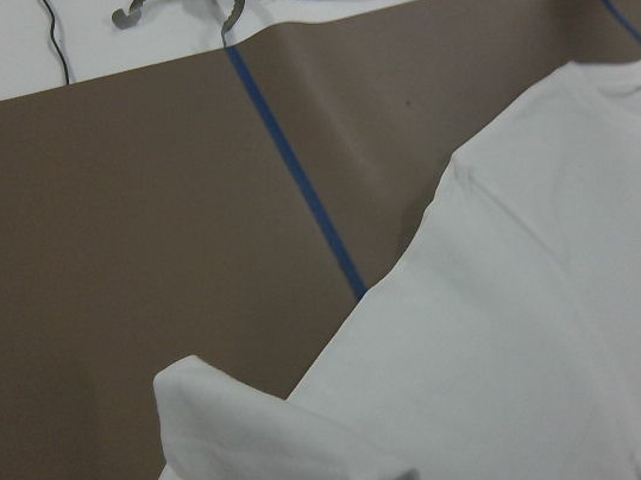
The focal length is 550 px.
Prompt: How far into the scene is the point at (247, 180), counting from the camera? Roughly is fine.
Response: It's roughly 41 cm from the lens.

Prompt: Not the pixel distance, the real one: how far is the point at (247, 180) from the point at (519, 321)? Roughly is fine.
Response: Just about 22 cm.

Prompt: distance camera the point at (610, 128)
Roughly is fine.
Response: 47 cm from the camera.

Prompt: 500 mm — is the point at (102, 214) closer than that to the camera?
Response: yes

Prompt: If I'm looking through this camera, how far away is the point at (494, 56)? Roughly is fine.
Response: About 50 cm.

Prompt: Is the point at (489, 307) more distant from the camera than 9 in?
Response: yes

